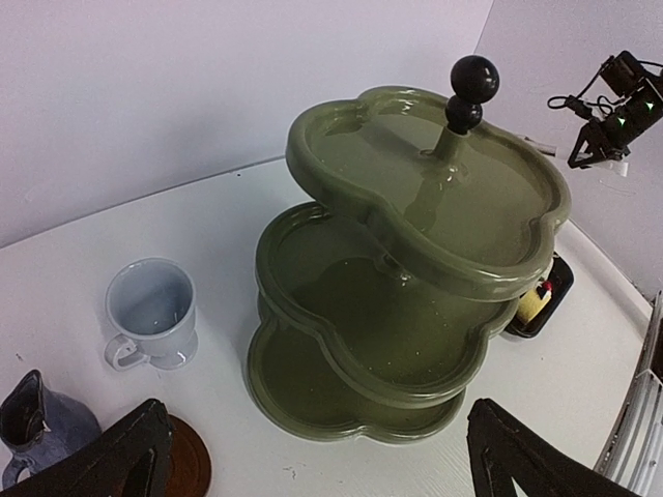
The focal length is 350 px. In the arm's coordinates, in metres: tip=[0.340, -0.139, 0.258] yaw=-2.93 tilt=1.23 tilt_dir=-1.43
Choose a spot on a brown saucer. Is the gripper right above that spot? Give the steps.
Brown saucer: pixel (190, 478)
Where the gripper would land: (272, 488)
Offset right in the picture: about -0.077 m
Offset up in the picture: about -0.001 m
Picture right, in the arm's axes = (cos(yaw), sin(yaw)) = (cos(-2.93), sin(-2.93)) = (-0.978, -0.210)
Picture up, in the arm's axes = (-sin(yaw), cos(yaw)) = (0.210, -0.978)
Move = offset right * picture right + offset up * picture up = -0.077 * (-0.978, -0.210) + (-0.001) * (0.210, -0.978) = (0.075, 0.017) m
Target = tip + move = (0.340, -0.139) + (0.075, 0.017) = (0.415, -0.122) m
Length of the move = sqrt(0.075^2 + 0.017^2) = 0.077 m
Lined up (within 0.02 m)? 0.077 >= 0.02, so no
